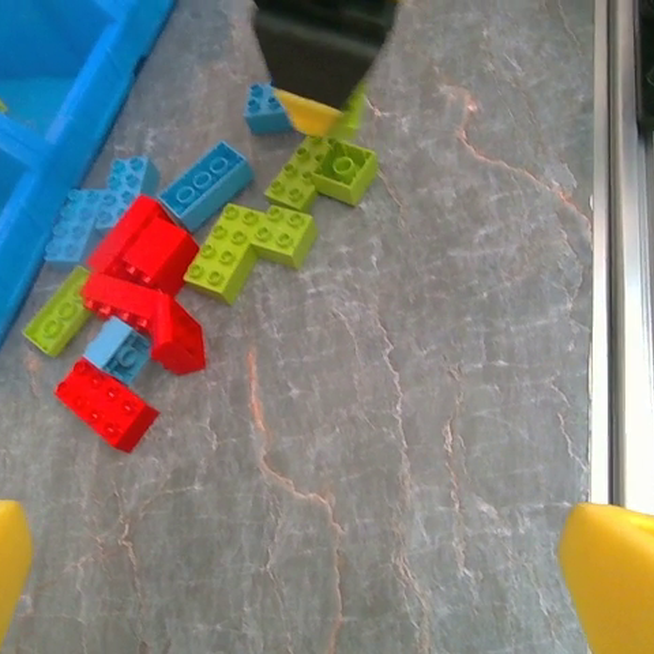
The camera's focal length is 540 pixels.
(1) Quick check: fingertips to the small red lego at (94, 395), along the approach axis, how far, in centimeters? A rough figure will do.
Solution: 21cm.
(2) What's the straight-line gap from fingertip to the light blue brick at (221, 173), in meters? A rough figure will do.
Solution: 0.33m.
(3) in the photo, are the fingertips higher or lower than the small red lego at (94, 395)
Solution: Lower.
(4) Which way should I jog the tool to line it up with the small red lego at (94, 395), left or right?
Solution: Left.
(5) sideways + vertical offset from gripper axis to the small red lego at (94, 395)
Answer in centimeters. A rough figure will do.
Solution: Left by 12cm, then down by 11cm.
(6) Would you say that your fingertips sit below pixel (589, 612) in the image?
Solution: No.
